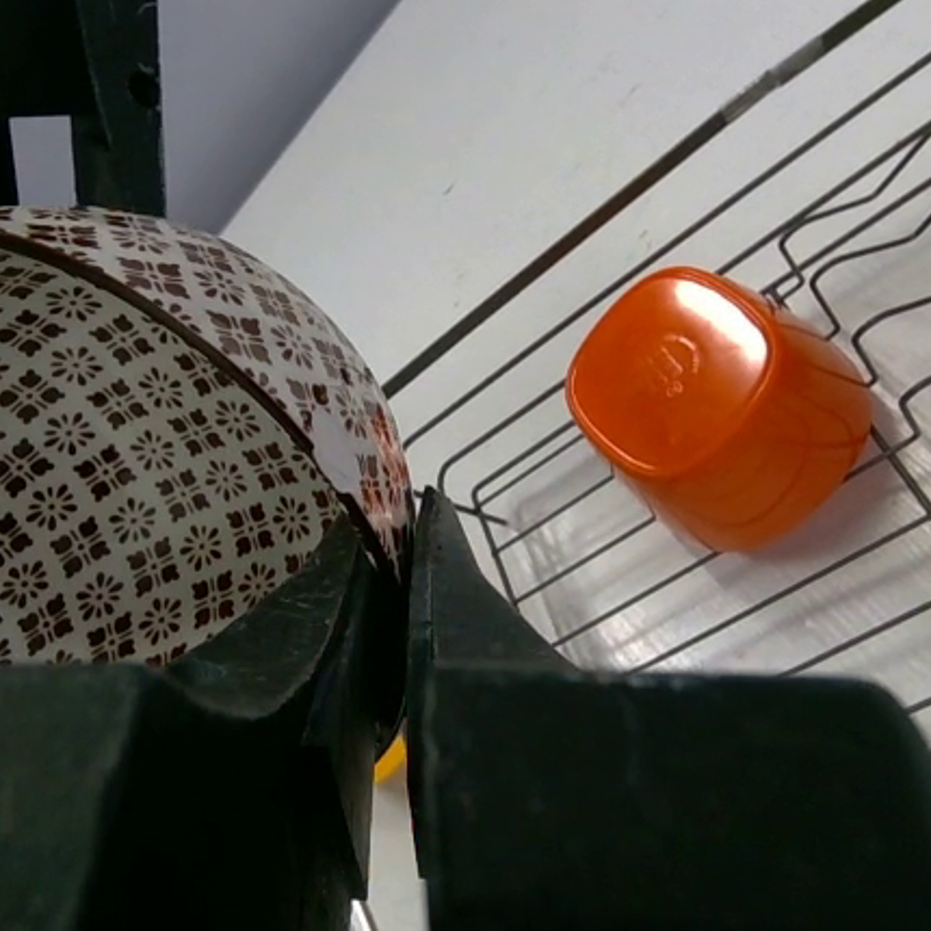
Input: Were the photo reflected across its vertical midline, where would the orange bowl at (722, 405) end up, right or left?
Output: left
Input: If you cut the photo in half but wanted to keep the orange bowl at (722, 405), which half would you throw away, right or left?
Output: left
